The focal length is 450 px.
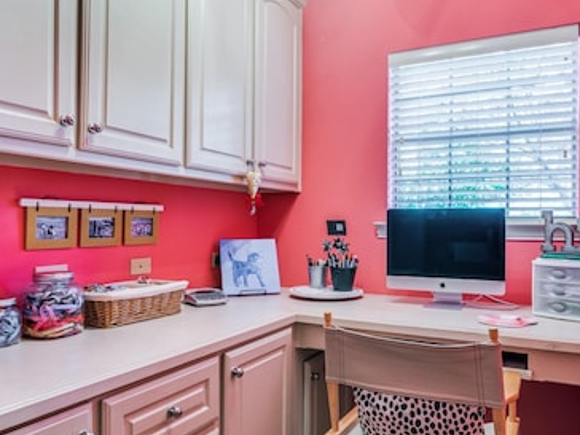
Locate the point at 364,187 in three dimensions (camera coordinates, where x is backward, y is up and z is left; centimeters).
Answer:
(-255, 17, -43)

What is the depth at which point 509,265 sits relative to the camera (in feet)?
7.10

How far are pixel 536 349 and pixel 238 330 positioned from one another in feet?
3.43

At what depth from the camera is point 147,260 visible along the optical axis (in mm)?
2126

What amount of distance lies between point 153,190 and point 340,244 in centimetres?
102

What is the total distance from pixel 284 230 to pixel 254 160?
2.03 ft

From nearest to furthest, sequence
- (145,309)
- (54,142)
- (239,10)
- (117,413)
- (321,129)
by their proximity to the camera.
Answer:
1. (117,413)
2. (54,142)
3. (145,309)
4. (239,10)
5. (321,129)

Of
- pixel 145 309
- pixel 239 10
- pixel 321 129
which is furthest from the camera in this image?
pixel 321 129

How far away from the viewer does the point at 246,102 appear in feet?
7.42

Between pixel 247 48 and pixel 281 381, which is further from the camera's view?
pixel 247 48

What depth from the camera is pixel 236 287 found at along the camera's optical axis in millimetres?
2454

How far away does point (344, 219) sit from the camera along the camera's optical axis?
260 cm

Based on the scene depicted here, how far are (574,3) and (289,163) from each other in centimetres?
158

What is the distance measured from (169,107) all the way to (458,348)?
54.5 inches

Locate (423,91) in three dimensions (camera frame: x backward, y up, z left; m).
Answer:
(-2.42, 0.68, -0.72)

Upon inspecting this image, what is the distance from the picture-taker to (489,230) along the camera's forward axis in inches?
78.4

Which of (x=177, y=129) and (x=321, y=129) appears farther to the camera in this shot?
(x=321, y=129)

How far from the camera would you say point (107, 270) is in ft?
6.37

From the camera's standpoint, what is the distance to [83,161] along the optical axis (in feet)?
5.00

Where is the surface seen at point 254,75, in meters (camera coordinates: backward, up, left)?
(-2.33, 0.71, 0.17)

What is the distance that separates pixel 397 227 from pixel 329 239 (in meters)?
0.54

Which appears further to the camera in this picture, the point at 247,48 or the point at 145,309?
the point at 247,48

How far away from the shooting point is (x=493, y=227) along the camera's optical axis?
1.99 metres
